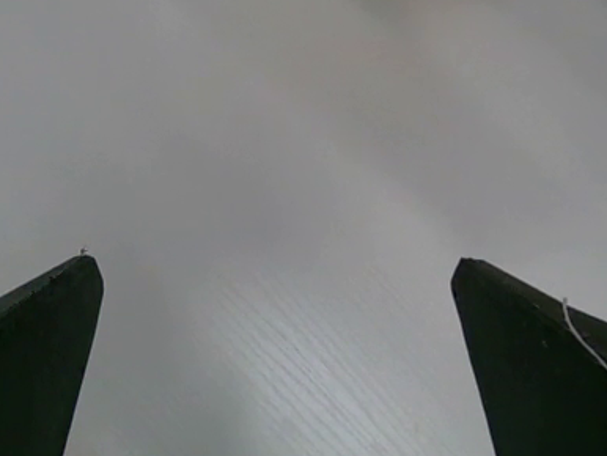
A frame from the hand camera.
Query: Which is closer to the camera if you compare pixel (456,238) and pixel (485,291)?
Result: Pixel (485,291)
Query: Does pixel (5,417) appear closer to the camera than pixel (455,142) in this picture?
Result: Yes
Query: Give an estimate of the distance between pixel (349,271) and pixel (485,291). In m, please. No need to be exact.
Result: 0.24 metres
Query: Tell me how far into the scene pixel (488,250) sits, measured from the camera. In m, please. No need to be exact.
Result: 0.39 metres
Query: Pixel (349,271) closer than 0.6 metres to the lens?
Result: Yes
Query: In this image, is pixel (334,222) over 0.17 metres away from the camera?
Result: Yes
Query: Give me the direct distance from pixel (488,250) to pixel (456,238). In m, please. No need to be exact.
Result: 0.02 metres
